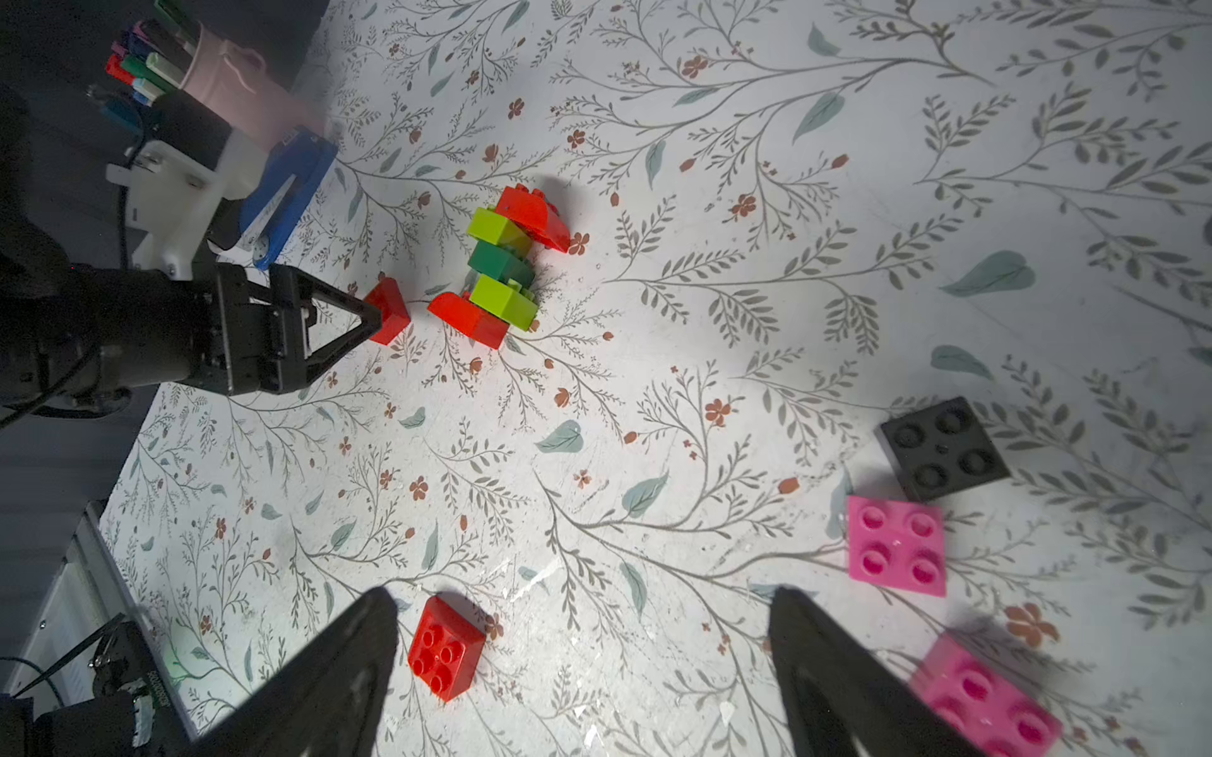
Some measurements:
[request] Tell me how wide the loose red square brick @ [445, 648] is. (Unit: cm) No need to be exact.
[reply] 4
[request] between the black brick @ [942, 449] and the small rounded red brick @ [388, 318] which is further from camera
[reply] small rounded red brick
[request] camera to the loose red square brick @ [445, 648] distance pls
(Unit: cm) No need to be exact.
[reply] 25
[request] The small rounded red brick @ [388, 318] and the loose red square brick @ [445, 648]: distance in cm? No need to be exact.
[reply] 23
